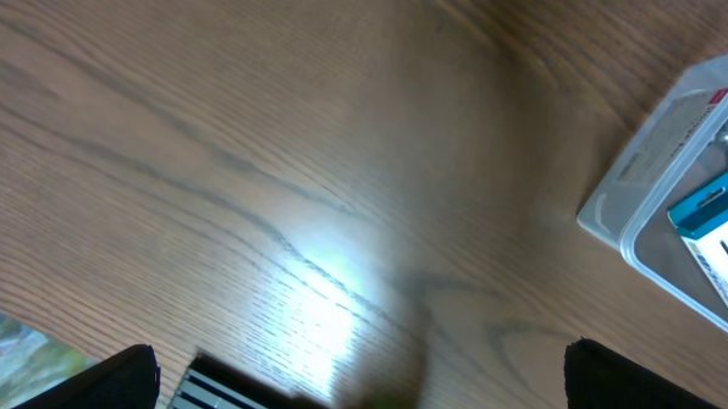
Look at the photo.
Q: Please report the distance between the fingertips and the container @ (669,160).
1. 27.1 centimeters 2. 58.5 centimeters
A: 1.
